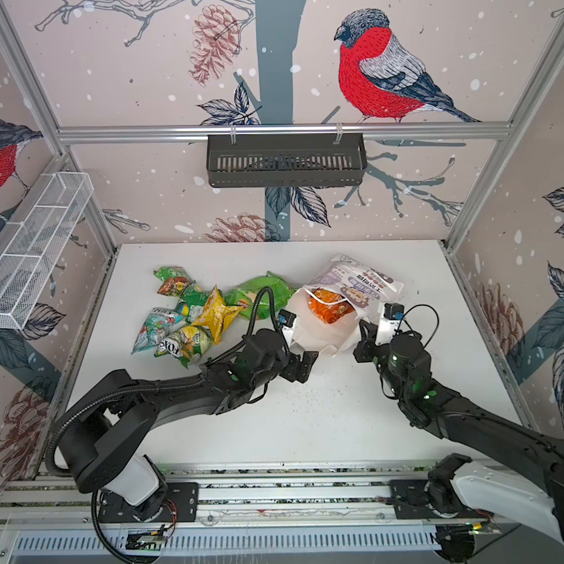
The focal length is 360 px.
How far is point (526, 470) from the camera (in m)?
0.476
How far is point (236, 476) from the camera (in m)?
0.796
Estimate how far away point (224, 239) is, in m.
1.260
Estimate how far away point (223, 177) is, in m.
0.925
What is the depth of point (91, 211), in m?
1.120
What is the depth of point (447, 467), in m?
0.664
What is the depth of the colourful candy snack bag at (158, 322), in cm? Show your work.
Actual size ≈ 18.1 cm
Edges: (134, 345), (183, 299)
Size in pixels = √((183 − 134)² + (345 − 299)²) = 67 px
Depth = focal length × actual size ÷ size in pixels = 360 × 18.1 ÷ 67 = 97.3 cm
